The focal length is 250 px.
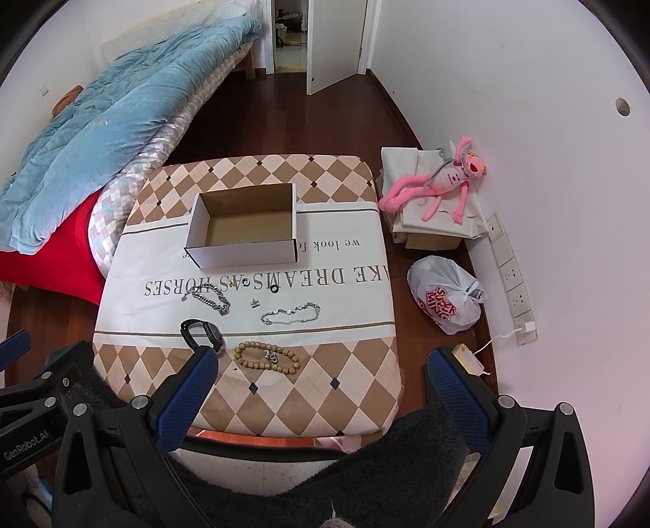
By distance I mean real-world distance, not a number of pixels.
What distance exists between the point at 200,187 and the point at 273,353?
0.40m

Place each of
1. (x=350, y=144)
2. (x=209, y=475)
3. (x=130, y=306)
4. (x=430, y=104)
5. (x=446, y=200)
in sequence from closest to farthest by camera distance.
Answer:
(x=209, y=475) → (x=130, y=306) → (x=446, y=200) → (x=430, y=104) → (x=350, y=144)

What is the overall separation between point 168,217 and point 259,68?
2182mm

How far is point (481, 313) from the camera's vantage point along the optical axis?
2.632 ft

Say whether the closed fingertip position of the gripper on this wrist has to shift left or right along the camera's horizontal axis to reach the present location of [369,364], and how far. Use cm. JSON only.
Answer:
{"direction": "right", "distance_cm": 6.9}

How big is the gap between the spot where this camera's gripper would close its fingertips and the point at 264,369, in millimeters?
259

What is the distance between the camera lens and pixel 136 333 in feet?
1.16

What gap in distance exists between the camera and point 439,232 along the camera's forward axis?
788mm

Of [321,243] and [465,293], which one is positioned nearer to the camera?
[321,243]

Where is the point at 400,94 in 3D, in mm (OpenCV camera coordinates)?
(513, -1205, 1276)

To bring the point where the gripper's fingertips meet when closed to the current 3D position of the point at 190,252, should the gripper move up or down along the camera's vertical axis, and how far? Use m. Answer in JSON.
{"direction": "up", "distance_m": 0.075}

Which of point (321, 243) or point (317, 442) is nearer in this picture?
point (317, 442)

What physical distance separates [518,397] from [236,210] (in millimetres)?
961

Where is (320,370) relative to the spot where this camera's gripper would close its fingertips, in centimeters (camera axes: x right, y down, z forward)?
(-0.5, 10.3, 22.5)

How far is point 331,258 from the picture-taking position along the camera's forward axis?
0.43 m

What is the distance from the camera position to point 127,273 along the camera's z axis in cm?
39.9

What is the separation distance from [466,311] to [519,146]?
0.56 meters

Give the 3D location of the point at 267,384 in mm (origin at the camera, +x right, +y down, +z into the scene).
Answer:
(-81, 159, 340)

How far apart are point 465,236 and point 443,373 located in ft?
2.82

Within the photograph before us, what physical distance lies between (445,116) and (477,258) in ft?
2.14

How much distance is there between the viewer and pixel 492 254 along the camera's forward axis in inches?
29.11

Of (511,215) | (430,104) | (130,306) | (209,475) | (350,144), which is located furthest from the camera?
(350,144)

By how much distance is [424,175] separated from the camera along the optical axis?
0.87m

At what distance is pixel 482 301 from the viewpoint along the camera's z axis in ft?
2.40

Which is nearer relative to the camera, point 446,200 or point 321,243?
point 321,243

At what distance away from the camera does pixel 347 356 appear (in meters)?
0.36

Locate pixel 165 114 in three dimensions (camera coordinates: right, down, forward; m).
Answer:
(-0.496, -0.510, 0.549)
